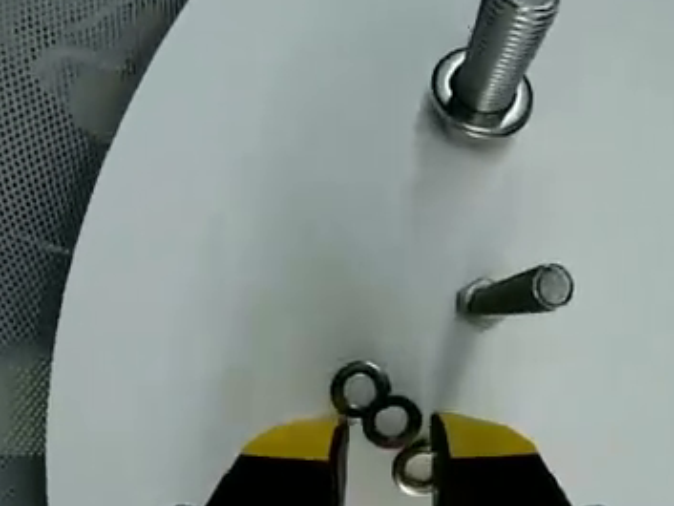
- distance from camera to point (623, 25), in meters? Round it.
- Point (623, 25) sits about 0.14 m away.
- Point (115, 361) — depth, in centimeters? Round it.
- Roughly 14 cm from the viewpoint.
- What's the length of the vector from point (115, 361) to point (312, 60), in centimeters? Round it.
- It's about 15 cm.
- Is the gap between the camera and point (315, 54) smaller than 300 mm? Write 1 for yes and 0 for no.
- 1
